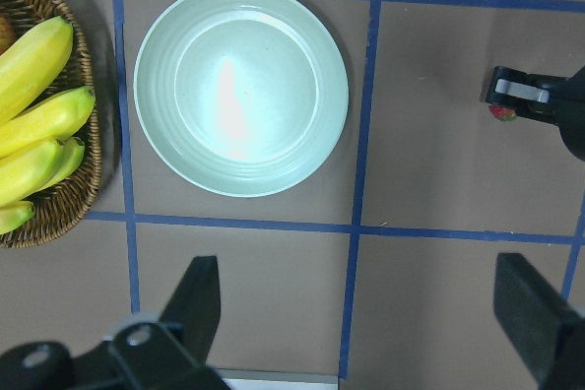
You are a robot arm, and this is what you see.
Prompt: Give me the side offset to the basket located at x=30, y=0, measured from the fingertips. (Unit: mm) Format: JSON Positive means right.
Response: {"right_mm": -282}

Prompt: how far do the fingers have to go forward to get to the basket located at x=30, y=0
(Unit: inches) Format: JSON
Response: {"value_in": 10.9}

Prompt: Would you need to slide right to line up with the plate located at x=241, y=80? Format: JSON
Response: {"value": false}

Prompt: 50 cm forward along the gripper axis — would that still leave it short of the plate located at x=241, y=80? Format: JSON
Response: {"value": false}

